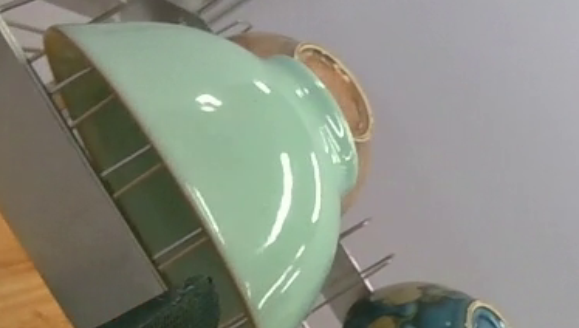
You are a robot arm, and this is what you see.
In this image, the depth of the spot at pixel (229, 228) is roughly 16.8 cm.
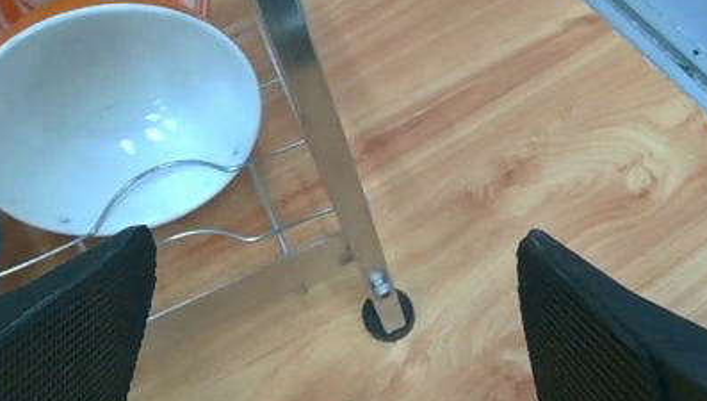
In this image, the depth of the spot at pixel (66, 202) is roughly 32.9 cm.
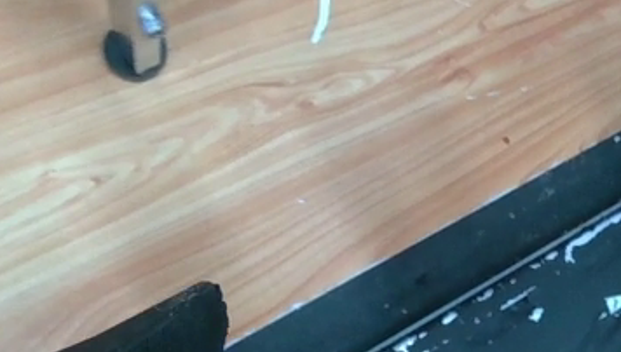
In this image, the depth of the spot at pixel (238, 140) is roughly 31.9 cm.
